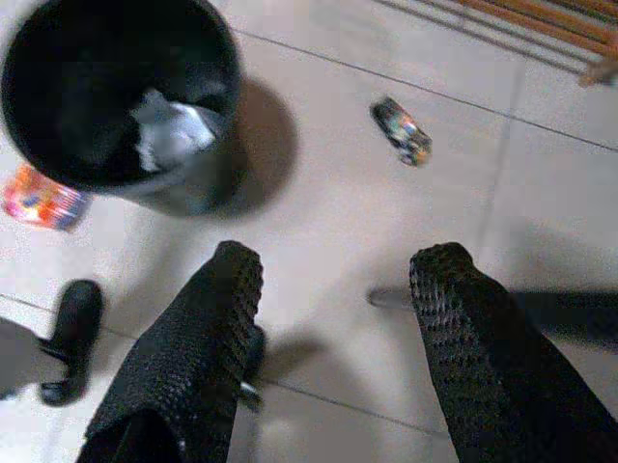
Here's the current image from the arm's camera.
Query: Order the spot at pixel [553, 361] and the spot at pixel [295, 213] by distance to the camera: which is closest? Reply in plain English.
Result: Should be the spot at pixel [553, 361].
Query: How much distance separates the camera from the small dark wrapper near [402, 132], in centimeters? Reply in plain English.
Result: I'd say 65.1 centimeters.
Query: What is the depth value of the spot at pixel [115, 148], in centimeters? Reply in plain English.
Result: That's 58.8 centimeters.
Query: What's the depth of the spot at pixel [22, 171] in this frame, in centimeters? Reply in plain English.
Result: Estimated at 62.1 centimeters.
